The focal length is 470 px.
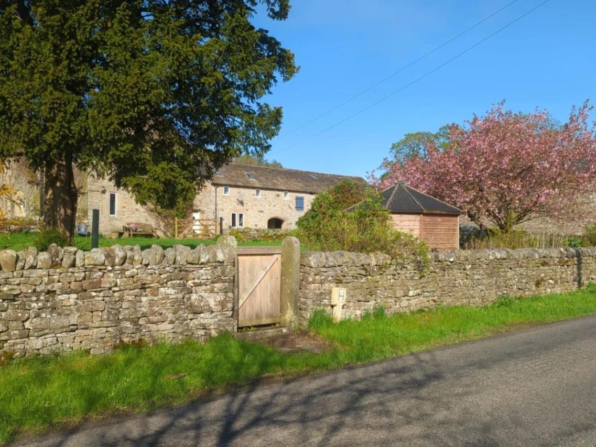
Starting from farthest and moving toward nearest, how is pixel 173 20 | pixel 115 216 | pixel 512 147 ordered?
pixel 115 216, pixel 512 147, pixel 173 20

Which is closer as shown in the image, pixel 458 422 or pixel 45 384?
pixel 458 422

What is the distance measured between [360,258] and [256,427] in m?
5.38

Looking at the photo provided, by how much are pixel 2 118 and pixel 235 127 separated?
5.04 metres

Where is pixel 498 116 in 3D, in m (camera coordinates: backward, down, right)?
(-22.64, -5.13, 9.64)

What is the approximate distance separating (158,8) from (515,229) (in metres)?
16.4

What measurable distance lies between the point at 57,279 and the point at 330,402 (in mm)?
4107

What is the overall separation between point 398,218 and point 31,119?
37.9ft

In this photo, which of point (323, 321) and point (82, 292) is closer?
point (82, 292)

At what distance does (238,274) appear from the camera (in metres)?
8.48

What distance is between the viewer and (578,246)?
746 inches

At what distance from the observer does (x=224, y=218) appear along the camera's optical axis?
40835 millimetres

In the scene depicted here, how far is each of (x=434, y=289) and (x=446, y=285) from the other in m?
0.43

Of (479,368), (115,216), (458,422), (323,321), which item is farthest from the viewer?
(115,216)

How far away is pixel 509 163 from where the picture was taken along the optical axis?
19303 millimetres

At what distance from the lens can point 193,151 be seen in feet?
40.5

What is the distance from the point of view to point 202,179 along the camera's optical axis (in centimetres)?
1276

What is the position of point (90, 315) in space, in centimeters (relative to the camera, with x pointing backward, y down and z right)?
(-680, 132, -297)

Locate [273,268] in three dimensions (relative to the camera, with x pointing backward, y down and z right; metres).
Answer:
(-9.09, 0.86, -0.47)

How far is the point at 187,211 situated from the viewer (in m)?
38.3

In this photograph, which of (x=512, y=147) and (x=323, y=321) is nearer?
(x=323, y=321)

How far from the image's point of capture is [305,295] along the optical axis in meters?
8.96

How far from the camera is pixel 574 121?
882 inches
